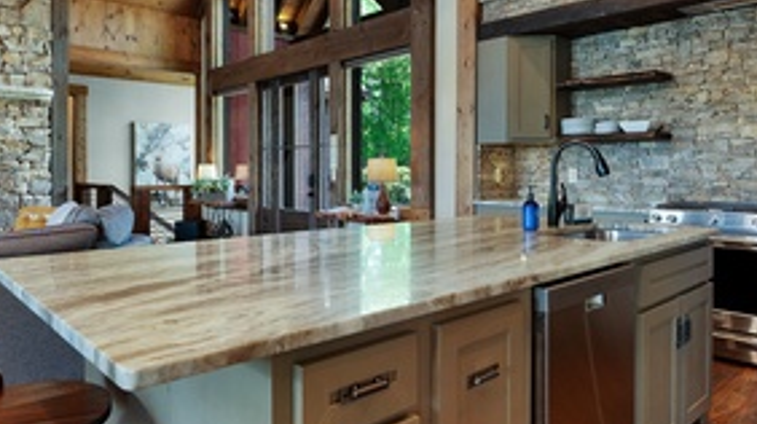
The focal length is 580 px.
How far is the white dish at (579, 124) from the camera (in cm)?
469.1
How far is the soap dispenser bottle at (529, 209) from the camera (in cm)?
260.9
